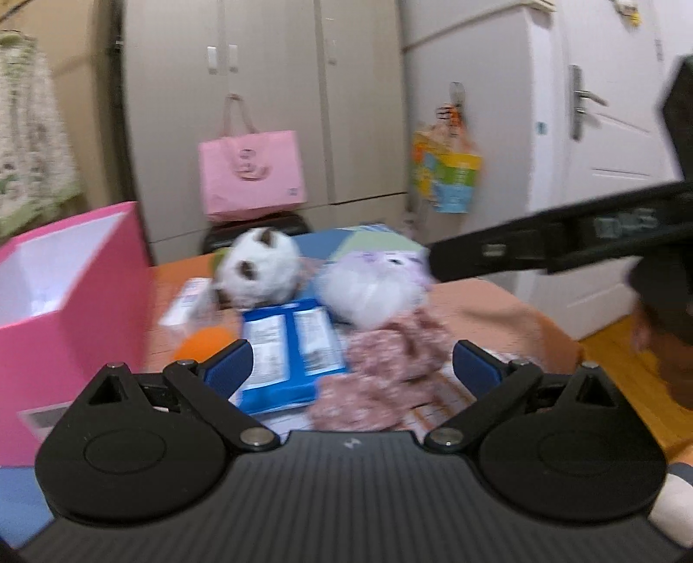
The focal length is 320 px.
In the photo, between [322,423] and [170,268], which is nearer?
[322,423]

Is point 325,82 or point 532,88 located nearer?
point 532,88

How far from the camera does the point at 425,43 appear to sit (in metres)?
0.986

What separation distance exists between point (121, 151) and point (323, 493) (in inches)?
56.35

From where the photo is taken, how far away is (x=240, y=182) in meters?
0.937

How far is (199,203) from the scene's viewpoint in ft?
3.331

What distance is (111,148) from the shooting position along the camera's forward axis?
3.100ft

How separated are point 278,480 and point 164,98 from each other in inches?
45.05

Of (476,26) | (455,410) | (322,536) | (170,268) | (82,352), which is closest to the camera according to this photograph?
(322,536)

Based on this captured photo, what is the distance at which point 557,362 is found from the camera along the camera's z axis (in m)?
0.223

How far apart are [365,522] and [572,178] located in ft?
3.312

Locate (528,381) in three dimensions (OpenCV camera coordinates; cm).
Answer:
(5.2, 3.3, 7.9)

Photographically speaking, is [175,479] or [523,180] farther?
[523,180]

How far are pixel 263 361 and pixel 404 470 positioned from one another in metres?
0.189

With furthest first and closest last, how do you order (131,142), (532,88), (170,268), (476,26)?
(131,142)
(476,26)
(532,88)
(170,268)

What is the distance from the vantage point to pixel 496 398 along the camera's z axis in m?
0.073

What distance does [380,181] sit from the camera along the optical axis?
1.286 m

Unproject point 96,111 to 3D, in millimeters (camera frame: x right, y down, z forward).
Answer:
(-940, -579, 812)

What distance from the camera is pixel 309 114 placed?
3.475 ft

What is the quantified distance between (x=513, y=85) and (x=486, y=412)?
899 millimetres

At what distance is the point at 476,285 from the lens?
33.7cm

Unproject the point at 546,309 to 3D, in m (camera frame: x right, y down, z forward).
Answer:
(0.660, 0.144, 0.937)

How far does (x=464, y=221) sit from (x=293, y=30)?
910 mm
